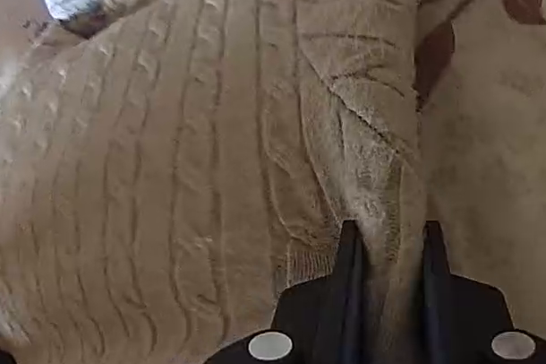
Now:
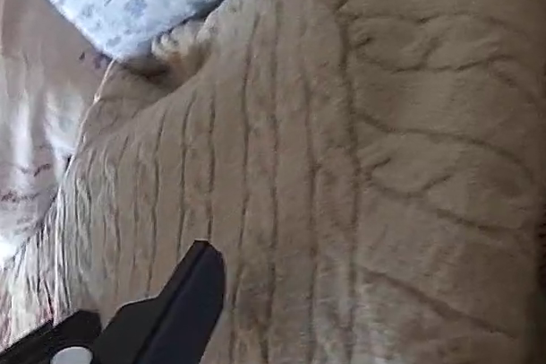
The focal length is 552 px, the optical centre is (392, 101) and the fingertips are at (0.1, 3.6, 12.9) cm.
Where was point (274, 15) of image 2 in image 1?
out of view
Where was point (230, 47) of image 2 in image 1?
out of view
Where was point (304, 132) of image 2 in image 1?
out of view
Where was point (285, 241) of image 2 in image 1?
[232, 52]
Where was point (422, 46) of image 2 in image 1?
out of view
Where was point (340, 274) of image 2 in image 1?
[284, 47]
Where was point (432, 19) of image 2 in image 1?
out of view
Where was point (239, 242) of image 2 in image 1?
[187, 69]
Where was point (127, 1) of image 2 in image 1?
out of view
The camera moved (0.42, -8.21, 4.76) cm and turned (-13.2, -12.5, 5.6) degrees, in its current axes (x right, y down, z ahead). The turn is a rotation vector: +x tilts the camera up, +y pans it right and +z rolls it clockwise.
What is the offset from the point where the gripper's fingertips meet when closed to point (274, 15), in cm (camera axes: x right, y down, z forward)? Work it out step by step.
In image 1: out of view, so can't triangulate
Depth by eye ≈ 15.3 cm
Right of the camera = (x − centre x) × depth ÷ focal length = (274 − 392) × 15.3 ÷ 552 = -3.3 cm
Down from the camera = (y − centre y) × depth ÷ focal length = (15 − 101) × 15.3 ÷ 552 = -2.4 cm
Offset = (right, down, depth) − fingertips = (-3.3, -2.4, 15.3) − (0.1, 3.6, 12.9) = (-3.4, -6.0, 2.4) cm
Between the fingers? no
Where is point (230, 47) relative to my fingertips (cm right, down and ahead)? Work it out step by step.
In image 1: out of view, so can't triangulate
Depth by eye ≈ 16.8 cm
Right of the camera ≈ -5.1 cm
Down from the camera ≈ -1.7 cm
Offset = (right, down, depth) − fingertips = (-5.1, -1.7, 16.8) − (0.1, 3.6, 12.9) = (-5.2, -5.3, 3.9) cm
Between the fingers? no
